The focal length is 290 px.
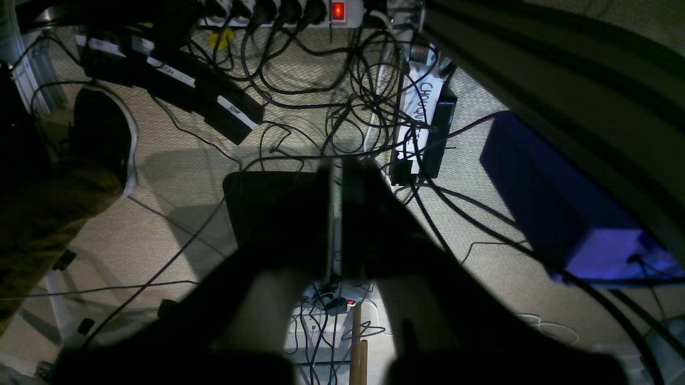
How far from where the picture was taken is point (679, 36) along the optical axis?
46.1cm
